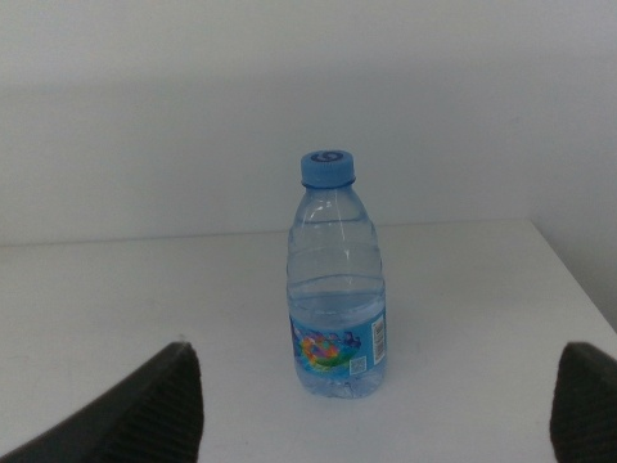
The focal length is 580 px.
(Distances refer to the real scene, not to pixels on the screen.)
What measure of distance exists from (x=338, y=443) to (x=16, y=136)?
486mm

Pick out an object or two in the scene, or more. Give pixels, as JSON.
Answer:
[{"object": "water bottle", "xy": [337, 283]}]

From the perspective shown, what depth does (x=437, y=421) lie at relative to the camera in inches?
14.91

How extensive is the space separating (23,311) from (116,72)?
0.249 meters

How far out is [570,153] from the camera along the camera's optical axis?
0.617 m

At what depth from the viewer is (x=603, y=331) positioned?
45.7 centimetres

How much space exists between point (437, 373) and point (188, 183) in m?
0.361

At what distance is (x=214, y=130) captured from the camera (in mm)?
626

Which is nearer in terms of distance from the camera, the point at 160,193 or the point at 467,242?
the point at 467,242

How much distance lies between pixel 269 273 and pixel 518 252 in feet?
0.841

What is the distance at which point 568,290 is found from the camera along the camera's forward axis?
51.6 cm

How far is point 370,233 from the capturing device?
374 mm

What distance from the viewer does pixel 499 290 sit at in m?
0.523

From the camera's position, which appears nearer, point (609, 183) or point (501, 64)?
point (501, 64)

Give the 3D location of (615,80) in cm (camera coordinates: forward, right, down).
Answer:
(58.1, 31.4, -15.5)

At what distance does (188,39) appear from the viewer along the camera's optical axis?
0.586 m

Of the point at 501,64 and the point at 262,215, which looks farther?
the point at 262,215

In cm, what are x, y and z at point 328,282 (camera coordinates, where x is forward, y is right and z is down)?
(36.1, 1.2, 3.2)
